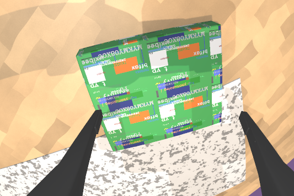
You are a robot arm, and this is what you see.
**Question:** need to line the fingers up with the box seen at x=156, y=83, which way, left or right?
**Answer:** left

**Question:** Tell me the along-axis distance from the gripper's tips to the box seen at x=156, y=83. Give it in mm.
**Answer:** 53 mm

